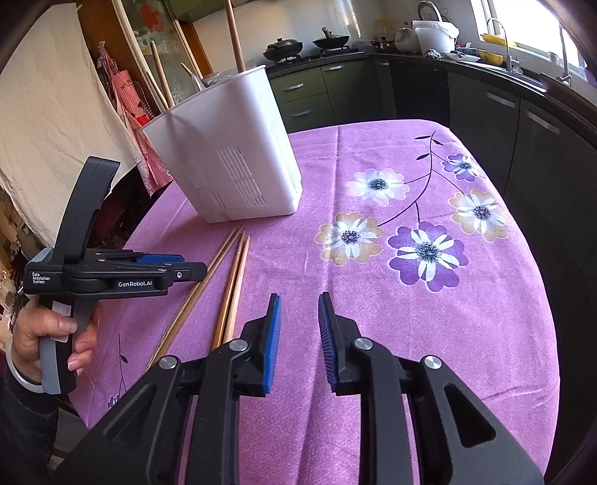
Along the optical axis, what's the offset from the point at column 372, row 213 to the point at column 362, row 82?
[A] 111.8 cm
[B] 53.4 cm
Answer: A
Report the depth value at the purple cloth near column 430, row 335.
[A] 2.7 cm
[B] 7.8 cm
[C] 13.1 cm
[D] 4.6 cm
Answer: C
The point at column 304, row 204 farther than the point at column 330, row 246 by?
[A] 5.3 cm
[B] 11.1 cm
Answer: A
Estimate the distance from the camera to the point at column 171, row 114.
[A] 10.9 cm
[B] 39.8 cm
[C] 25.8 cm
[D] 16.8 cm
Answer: D
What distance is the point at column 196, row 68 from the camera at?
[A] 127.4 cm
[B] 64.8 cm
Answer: A
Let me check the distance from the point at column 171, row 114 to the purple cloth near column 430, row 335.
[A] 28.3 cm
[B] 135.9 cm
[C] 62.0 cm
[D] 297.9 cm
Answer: A
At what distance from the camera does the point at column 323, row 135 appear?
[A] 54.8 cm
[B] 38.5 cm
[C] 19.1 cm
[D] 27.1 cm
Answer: B
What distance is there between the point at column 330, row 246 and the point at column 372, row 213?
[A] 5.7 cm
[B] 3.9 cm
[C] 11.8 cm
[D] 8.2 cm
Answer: A
